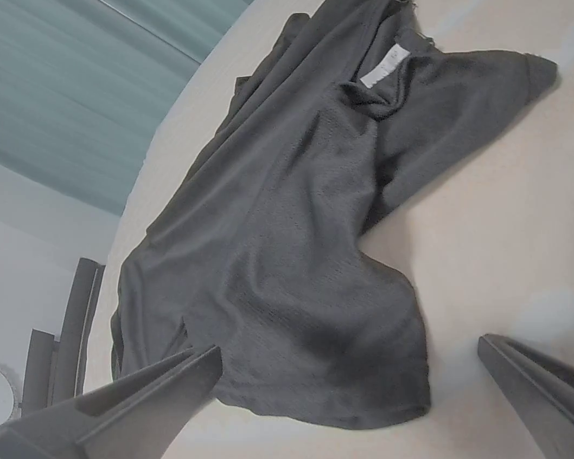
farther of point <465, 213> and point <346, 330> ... point <346, 330>
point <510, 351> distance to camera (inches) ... 2.3
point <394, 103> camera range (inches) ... 4.9
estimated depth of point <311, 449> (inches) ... 4.3
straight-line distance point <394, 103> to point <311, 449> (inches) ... 6.6
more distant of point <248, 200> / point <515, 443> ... point <248, 200>
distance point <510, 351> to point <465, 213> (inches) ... 2.0
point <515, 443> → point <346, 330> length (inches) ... 2.9
